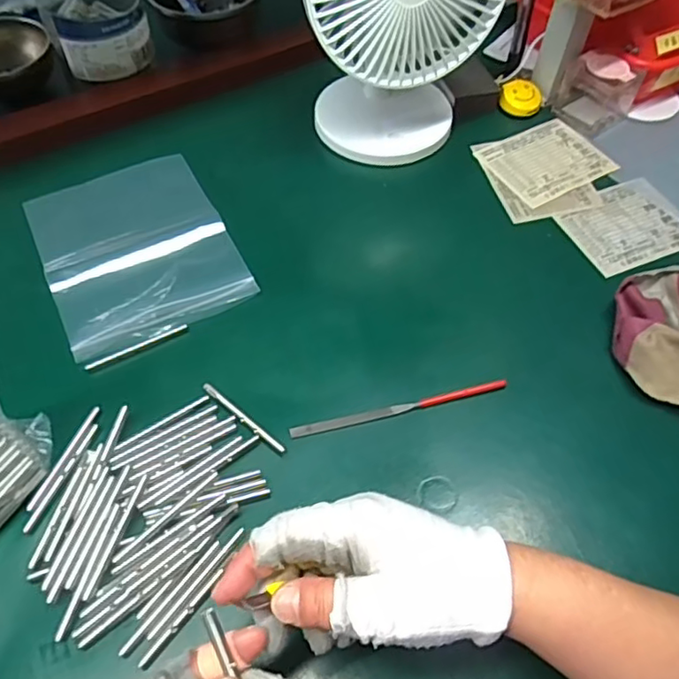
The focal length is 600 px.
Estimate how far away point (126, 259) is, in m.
0.52
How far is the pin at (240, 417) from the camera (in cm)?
42.3
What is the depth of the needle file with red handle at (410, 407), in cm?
43.1
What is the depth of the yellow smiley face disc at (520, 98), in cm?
62.8
